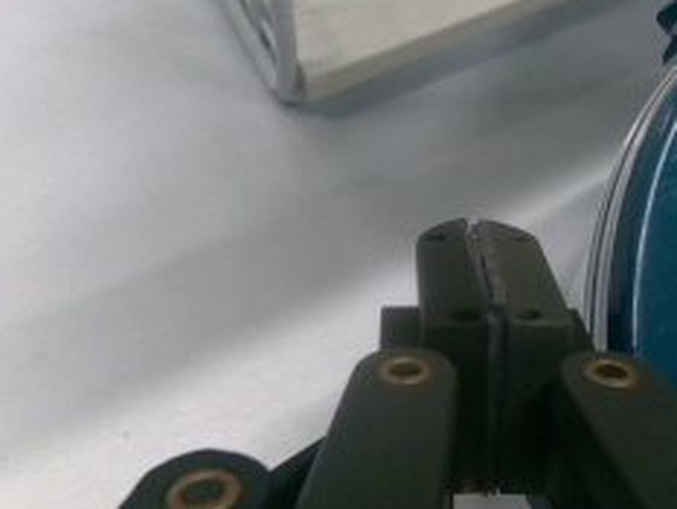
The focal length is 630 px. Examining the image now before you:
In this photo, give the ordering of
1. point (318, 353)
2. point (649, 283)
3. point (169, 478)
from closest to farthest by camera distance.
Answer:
1. point (169, 478)
2. point (649, 283)
3. point (318, 353)

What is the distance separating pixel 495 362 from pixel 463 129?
8.6cm

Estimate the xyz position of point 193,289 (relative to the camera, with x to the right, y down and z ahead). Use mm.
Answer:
(-30, 8, 141)

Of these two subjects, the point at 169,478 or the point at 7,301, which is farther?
the point at 7,301

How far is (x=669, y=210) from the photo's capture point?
0.087 m

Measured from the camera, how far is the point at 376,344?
138 mm

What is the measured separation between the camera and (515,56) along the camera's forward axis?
16.0 centimetres

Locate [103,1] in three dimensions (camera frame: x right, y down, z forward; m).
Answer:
(-0.055, -0.060, 0.163)

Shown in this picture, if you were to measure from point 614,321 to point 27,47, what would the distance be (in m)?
0.143

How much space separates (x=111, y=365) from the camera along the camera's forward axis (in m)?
0.136

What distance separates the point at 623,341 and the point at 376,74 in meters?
0.089

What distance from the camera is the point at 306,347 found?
13.8 centimetres

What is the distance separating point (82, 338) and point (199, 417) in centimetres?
2.9

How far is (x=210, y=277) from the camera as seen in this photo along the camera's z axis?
142 mm

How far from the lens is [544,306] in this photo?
0.084 metres

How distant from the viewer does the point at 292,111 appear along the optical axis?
0.155 metres

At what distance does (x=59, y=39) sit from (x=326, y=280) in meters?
0.084

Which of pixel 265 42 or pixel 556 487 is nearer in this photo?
pixel 556 487

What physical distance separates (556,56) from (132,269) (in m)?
0.115

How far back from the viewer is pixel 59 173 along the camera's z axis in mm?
149

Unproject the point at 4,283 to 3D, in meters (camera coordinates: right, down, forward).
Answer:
(-0.068, 0.006, 0.140)

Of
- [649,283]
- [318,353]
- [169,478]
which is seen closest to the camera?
[169,478]

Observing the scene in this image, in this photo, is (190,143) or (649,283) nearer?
(649,283)
